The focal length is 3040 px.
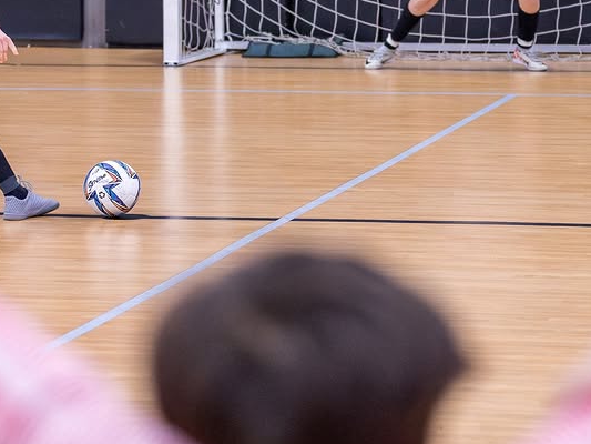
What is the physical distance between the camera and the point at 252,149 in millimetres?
11934

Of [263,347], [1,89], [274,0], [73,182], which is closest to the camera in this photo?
[263,347]

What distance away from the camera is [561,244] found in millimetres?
8108

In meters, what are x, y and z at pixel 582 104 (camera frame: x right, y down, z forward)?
(1.43, -0.58, 15.08)

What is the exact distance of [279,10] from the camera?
22335 millimetres

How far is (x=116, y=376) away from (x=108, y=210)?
3.64 metres

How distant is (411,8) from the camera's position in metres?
19.2

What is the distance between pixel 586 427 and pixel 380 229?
7175 millimetres

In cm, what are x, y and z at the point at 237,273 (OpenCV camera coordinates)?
(-3, 3, 148)

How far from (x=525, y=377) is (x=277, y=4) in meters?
16.8

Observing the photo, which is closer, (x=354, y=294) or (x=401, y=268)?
(x=354, y=294)

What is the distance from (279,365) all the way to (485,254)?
255 inches

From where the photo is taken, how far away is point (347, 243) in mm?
8111

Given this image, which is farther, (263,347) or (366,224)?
(366,224)

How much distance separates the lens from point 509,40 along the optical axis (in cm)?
2184

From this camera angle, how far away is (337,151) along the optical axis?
1182cm

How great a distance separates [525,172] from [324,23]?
11.8 meters

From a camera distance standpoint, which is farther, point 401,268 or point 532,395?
point 401,268

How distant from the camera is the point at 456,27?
72.4ft

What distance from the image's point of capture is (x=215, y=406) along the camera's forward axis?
1.43 metres

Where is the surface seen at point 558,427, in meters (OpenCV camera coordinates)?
(0.12, 0.09, 1.38)

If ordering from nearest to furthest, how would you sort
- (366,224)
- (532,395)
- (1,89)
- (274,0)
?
(532,395) → (366,224) → (1,89) → (274,0)

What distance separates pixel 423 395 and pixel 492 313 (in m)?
5.10
